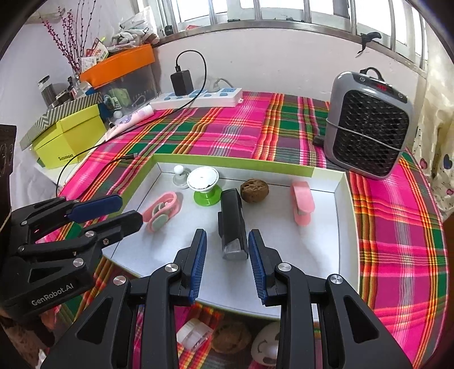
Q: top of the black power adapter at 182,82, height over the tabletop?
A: approx. 3.6 in
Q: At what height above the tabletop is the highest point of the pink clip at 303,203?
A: approx. 1.0 in
